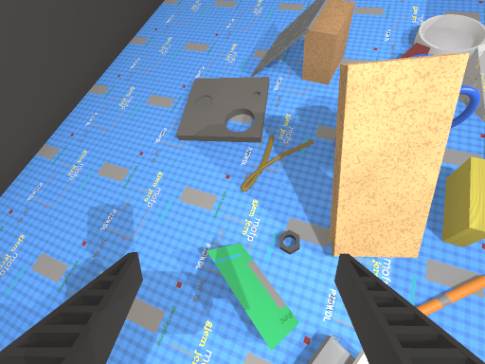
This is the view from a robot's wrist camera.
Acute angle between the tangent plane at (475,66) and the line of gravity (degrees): 1
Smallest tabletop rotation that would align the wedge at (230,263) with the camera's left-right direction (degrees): 54
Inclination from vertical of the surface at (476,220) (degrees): 90
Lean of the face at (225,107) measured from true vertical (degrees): 89
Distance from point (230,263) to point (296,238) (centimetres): 9.0
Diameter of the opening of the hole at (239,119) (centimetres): 5.2
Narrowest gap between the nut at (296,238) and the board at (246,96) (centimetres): 15.8
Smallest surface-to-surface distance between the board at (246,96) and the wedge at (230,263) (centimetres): 17.0
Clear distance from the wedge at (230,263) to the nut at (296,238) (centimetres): 3.7
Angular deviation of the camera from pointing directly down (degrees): 29
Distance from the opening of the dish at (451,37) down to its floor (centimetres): 2.1
